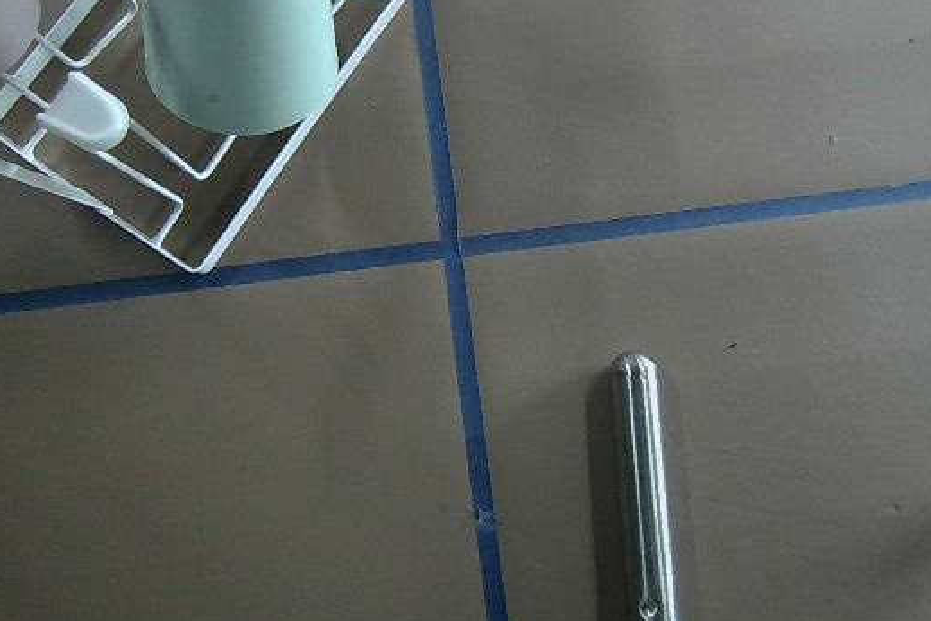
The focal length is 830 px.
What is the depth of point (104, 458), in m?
0.400
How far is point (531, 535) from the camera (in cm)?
40.8
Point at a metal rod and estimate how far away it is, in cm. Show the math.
Pixel: (653, 591)
Endpoints: (624, 514), (670, 510)
Span in the image = √((670 − 624)² + (514 − 510)²) = 46 px
Real span ≈ 2.2 cm
Distance from the camera = focal length × real span / span in the image = 830 × 2.2 / 46 = 39.7 cm
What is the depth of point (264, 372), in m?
0.409
